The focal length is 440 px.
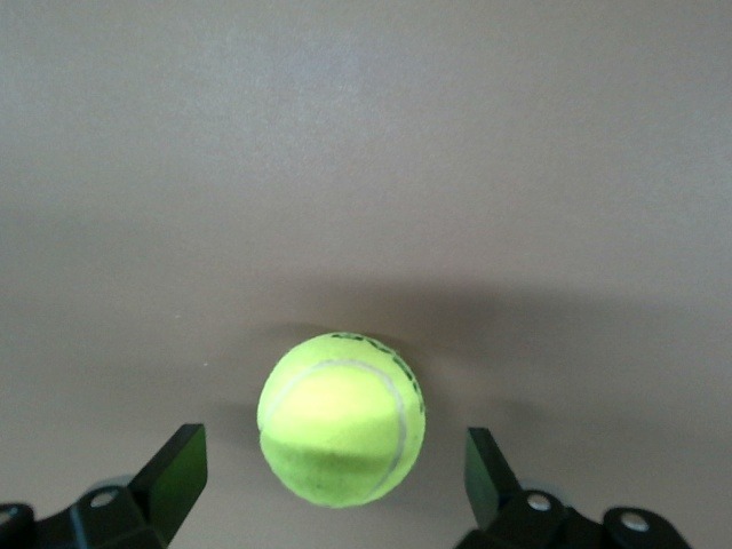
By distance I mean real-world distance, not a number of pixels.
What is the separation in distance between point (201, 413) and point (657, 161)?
22.5cm

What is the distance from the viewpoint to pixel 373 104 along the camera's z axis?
0.18 meters

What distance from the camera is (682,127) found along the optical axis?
0.17 metres

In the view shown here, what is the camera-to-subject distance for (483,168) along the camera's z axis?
0.592ft

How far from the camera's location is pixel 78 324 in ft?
0.68

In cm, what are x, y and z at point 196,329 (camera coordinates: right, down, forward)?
(-7.8, 2.4, 20.0)

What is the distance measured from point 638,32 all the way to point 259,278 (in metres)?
0.18

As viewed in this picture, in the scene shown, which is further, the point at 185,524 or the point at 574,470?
the point at 185,524

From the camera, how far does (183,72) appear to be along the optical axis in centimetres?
18.4

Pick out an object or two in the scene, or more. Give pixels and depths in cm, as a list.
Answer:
- tennis ball (341,416): 16.1 cm

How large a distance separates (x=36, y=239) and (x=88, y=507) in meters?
0.15

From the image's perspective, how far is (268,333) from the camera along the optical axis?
0.645 feet

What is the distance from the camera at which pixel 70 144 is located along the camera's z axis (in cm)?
19.4

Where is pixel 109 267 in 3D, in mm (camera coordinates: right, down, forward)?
(-119, -4, 201)

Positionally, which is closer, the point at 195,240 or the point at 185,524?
the point at 195,240

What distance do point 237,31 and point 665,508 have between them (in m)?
0.28

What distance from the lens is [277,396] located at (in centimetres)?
17.1

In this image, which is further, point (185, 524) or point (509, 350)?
point (185, 524)
